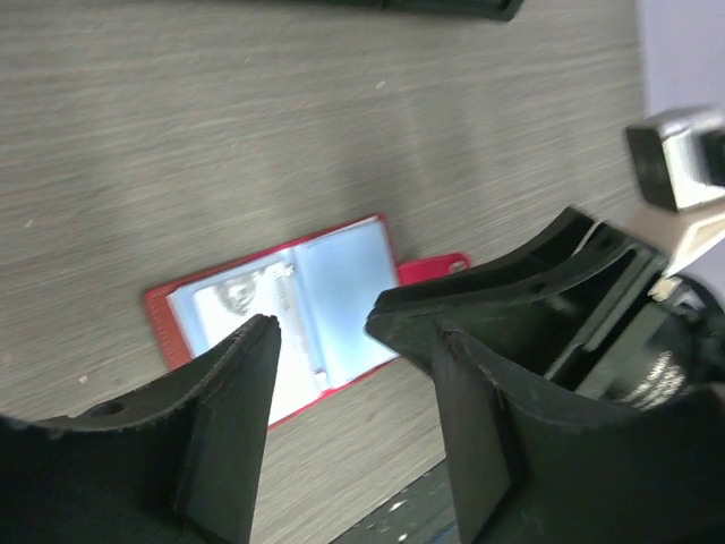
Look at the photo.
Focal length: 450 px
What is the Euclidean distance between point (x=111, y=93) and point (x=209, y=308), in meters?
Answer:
0.117 m
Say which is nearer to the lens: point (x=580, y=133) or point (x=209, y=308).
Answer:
Point (x=209, y=308)
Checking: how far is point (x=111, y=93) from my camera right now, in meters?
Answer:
0.215 m
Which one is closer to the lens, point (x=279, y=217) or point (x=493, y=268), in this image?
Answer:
Point (x=493, y=268)
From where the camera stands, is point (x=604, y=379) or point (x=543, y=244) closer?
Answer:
Point (x=604, y=379)
